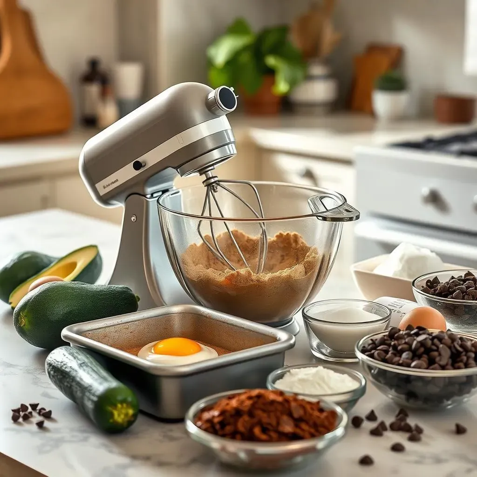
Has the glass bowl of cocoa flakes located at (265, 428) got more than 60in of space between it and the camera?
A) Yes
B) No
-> B)
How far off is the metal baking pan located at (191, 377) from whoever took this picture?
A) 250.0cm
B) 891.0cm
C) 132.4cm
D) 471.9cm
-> C)
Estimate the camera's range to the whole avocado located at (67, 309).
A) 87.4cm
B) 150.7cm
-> B)
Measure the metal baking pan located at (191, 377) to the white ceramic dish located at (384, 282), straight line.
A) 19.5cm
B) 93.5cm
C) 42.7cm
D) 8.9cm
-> C)
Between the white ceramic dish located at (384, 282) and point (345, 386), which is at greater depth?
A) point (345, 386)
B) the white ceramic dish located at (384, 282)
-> B)
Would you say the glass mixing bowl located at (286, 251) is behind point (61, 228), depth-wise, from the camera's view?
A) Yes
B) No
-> B)
